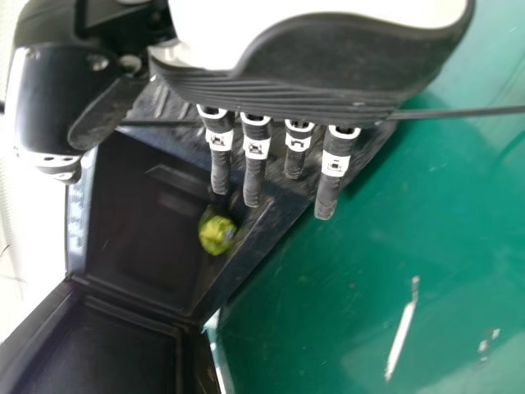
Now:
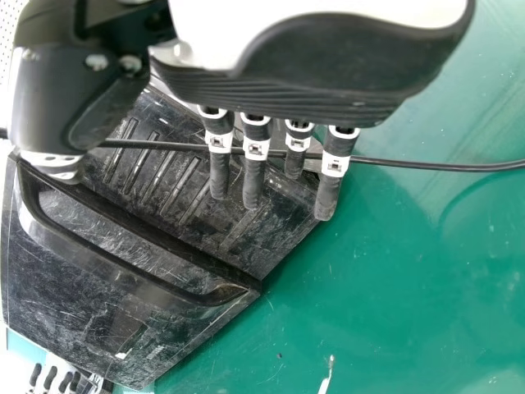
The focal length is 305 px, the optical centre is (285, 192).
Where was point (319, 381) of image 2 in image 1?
[403, 306]
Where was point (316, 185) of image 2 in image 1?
hidden
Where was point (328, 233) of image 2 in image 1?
[397, 150]
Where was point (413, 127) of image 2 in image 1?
[478, 31]
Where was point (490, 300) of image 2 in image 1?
out of view
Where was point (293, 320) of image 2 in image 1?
[365, 245]
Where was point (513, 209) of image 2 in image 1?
out of view
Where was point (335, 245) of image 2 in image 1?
[407, 161]
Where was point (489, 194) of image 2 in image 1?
out of view
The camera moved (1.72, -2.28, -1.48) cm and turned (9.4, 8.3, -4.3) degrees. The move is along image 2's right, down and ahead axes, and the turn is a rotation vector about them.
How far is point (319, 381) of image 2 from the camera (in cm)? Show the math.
Same point in image 1: (403, 306)
Lens distortion: too large to triangulate
Depth by eye ≈ 17.6 cm
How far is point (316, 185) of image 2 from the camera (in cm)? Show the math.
Same point in image 1: hidden, so can't triangulate
Depth by eye ≈ 24.6 cm
